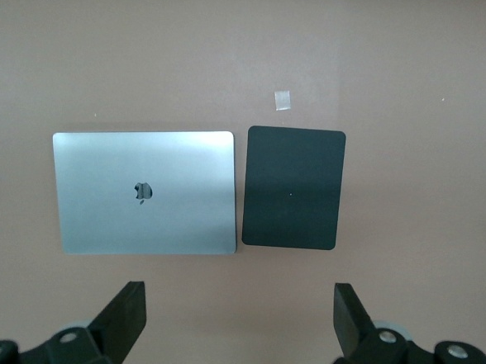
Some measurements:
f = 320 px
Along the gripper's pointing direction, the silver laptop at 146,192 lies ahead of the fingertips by 374 mm.
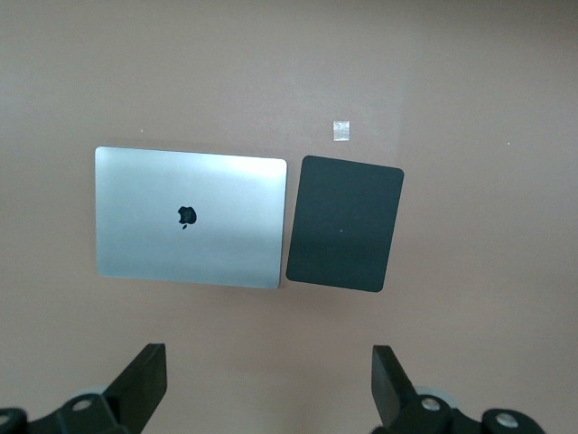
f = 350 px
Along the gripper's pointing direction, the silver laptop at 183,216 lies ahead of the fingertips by 397 mm.
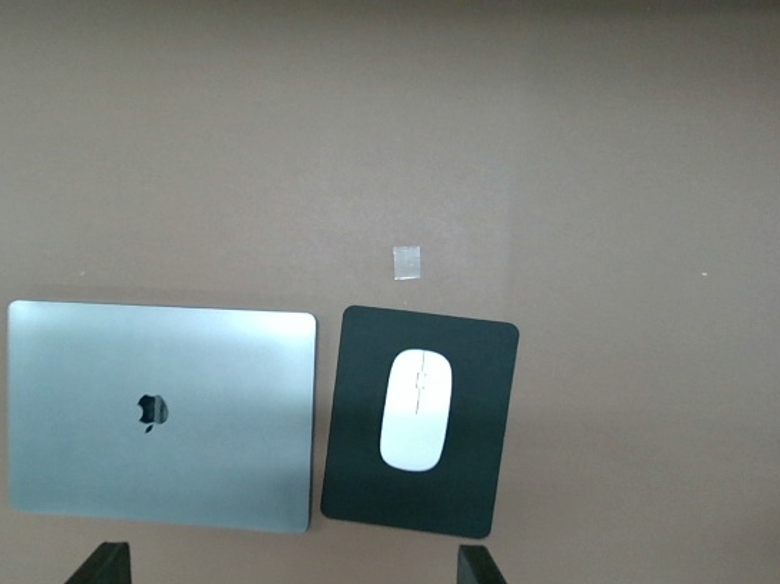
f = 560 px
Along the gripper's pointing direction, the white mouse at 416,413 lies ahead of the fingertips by 356 mm.
